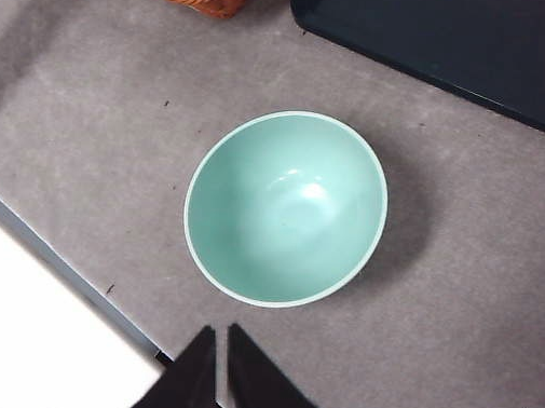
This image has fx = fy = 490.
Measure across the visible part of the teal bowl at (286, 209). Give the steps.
True span: about 12.3 cm
Opposite edges: (212, 283), (359, 136)
Apparent span = sqrt((359 - 212)^2 + (283 - 136)^2) = 208 px
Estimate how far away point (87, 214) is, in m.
0.395
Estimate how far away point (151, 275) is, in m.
0.358
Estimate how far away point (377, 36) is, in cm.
34.9
